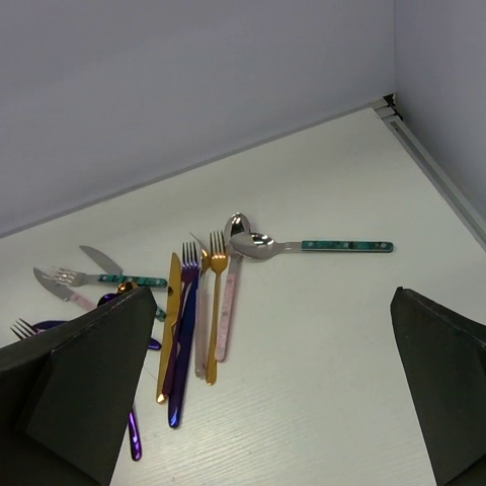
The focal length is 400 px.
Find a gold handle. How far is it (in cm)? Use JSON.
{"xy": [211, 365], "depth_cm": 45.3}
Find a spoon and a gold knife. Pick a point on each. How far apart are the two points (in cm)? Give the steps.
Spoon: at (254, 245), depth: about 53.2 cm
Gold knife: at (175, 263), depth: about 56.3 cm
Gap across the image: about 11.5 cm
Depth gap = 56.3 - 53.2 = 3.1 cm
Straight-line distance = sqrt(gap across the image^2 + depth gap^2) = sqrt(11.5^2 + 3.1^2) = 11.9 cm
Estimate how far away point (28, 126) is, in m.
0.601
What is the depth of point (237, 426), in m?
0.406
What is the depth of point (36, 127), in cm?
60.5
